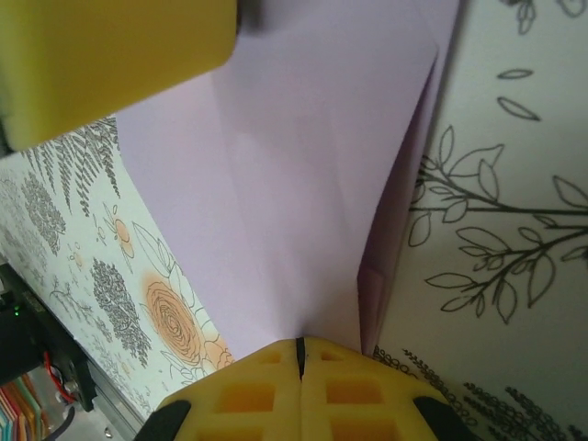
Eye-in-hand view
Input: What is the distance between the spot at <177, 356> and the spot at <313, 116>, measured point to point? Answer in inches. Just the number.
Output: 5.2
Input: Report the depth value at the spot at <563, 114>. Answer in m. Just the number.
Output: 0.045
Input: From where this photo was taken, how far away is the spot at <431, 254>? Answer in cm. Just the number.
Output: 6.3
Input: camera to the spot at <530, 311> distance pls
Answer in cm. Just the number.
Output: 5.5
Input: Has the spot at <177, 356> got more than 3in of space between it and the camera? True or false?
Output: True
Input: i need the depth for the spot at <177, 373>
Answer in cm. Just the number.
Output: 16.3
